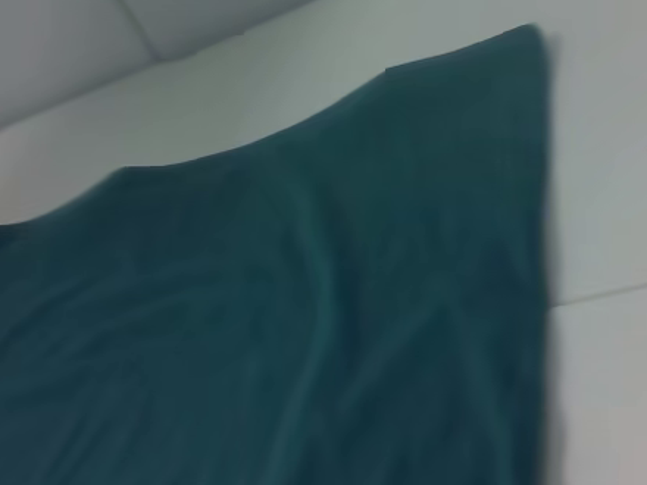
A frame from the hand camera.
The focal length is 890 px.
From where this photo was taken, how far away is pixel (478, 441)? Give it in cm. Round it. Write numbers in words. Thirty-four centimetres
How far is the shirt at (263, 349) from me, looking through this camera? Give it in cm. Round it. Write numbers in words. Forty-six centimetres
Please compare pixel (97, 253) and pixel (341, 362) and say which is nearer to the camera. Pixel (341, 362)
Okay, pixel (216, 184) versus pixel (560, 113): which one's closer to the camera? Pixel (560, 113)
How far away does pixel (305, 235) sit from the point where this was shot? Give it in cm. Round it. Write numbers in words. Fifty-three centimetres
